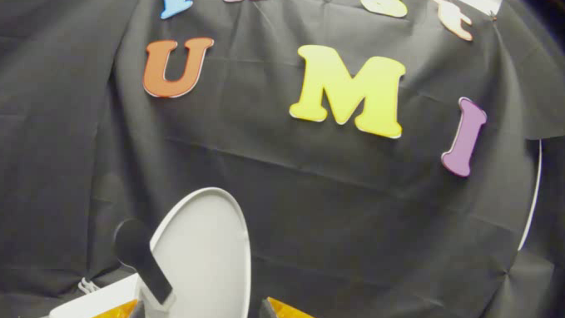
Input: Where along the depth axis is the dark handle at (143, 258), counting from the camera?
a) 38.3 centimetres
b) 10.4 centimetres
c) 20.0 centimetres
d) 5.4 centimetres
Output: c)
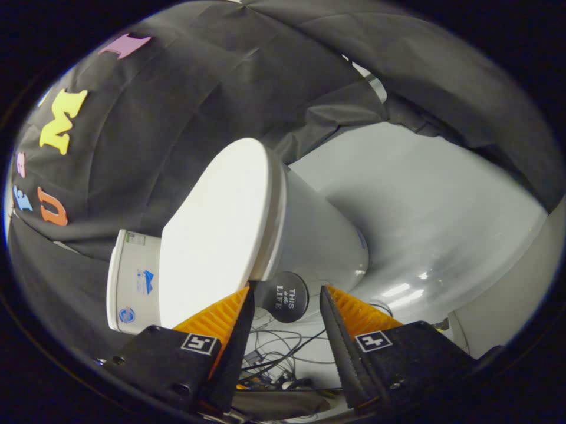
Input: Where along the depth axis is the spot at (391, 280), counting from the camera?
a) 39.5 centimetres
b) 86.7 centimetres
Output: a)
